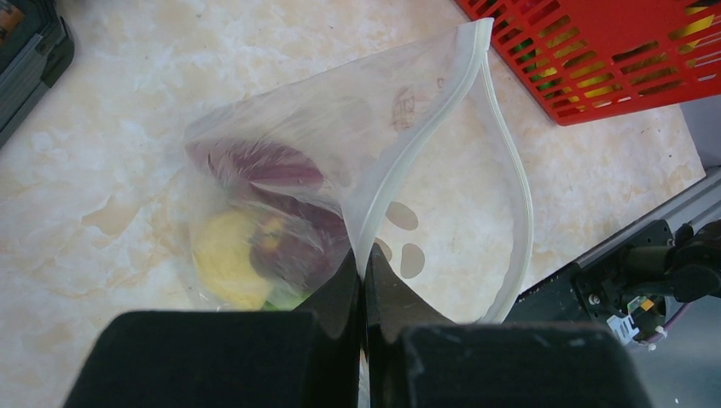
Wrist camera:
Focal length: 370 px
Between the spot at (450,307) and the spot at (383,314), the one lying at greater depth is the spot at (450,307).
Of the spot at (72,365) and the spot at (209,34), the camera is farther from the spot at (209,34).
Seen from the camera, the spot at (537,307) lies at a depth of seventeen inches.
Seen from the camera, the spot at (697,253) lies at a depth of fifteen inches.
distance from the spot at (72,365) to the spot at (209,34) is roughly twelve inches
